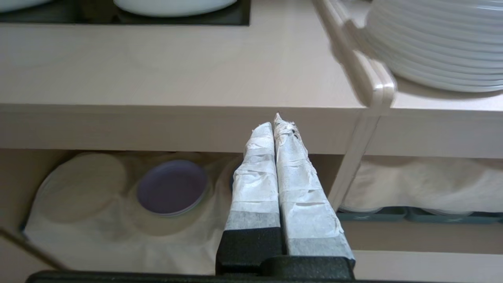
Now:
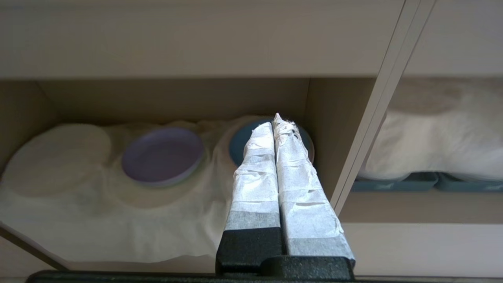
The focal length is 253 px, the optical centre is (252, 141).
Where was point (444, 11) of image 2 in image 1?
[389, 120]
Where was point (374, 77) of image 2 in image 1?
[343, 154]
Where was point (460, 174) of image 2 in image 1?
[425, 209]
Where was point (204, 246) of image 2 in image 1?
[207, 267]
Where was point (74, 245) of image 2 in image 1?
[92, 262]
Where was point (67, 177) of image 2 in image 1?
[89, 204]
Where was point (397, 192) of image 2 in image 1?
[372, 222]
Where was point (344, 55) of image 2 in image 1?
[319, 143]
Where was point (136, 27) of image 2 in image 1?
[166, 124]
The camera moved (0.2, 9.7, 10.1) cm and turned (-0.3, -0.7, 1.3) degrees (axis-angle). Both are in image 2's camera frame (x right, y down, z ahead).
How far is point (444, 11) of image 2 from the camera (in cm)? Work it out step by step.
In image 1: (389, 120)
Lens distortion: small
Corrected for the turn = (389, 120) rotated by (0.3, 0.7, -1.3) degrees = (393, 115)
Shift in y = 115 − 11 = 104 px
Pixels from centre = 115 − 141 = -26 px
Depth = (focal length × move down − pixels from centre × move ahead) / shift = (253 × 9.7 − (-26) × 10.1) / 104 = (2454.1 − (-262.6)) / 104 = 2716.7 / 104 = 26.1 cm
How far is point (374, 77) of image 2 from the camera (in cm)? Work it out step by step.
In image 1: (343, 154)
Lens distortion: small
Corrected for the turn = (343, 154) rotated by (0.3, 0.7, -1.3) degrees = (347, 151)
Shift in y = 151 − 77 = 74 px
Pixels from centre = 151 − 141 = 10 px
Depth = (focal length × move down − pixels from centre × move ahead) / shift = (253 × 9.7 − 10 × 10.1) / 74 = (2454.1 − 101) / 74 = 2353.1 / 74 = 31.8 cm
